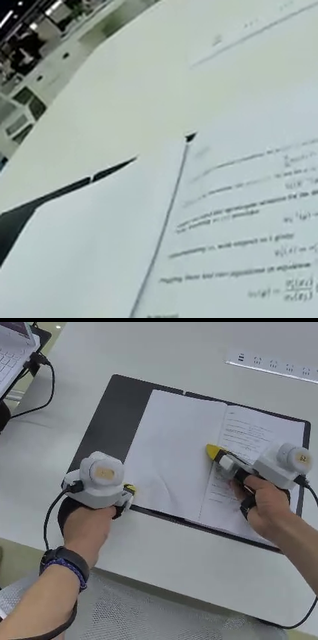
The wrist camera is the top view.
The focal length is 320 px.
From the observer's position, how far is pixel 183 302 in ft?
0.377

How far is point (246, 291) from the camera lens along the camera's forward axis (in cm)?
10.2

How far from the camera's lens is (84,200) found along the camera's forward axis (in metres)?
0.242

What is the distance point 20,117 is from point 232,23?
2.976 m

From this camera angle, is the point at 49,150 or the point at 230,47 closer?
the point at 230,47

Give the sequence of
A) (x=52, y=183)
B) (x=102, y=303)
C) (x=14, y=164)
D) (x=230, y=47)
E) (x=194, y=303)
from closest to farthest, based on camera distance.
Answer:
(x=194, y=303), (x=102, y=303), (x=230, y=47), (x=52, y=183), (x=14, y=164)

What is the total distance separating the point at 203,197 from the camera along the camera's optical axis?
155mm

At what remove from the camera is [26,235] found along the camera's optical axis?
0.267 m

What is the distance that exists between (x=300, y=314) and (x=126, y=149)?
8.29 inches

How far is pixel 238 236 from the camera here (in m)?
0.124

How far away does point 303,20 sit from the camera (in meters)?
0.235

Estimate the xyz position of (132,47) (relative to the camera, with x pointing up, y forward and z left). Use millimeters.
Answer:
(212, 588, 40)

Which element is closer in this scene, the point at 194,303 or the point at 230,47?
the point at 194,303

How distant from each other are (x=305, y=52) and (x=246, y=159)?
0.109 m

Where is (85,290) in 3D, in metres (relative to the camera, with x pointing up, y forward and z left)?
(-0.069, 0.156, 0.036)

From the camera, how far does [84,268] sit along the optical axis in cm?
17.1

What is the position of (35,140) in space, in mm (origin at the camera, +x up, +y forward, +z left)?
(38, 562, 226)

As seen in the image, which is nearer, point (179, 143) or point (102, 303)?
point (102, 303)

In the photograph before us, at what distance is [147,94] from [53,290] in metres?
0.229

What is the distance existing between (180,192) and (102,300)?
2.68 inches

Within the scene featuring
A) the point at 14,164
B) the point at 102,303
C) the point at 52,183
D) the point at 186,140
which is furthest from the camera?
the point at 14,164

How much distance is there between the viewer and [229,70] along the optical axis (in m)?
0.258
